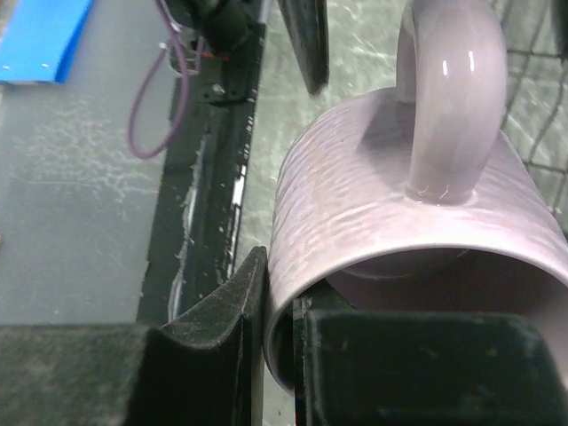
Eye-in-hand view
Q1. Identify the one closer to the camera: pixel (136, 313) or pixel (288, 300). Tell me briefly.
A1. Depth-wise, of pixel (136, 313) and pixel (288, 300), the nearer is pixel (288, 300).

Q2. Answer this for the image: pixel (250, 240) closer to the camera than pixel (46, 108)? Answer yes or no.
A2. Yes.

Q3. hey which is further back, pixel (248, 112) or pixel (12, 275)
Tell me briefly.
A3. Of pixel (248, 112) and pixel (12, 275), the one farther from the camera is pixel (12, 275).

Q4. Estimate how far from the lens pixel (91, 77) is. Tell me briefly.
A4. The estimated depth of pixel (91, 77) from the camera is 24.0 inches.

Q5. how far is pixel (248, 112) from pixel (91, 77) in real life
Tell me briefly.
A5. Measured in 3D, the distance from pixel (91, 77) to pixel (248, 112) is 11.8 inches.

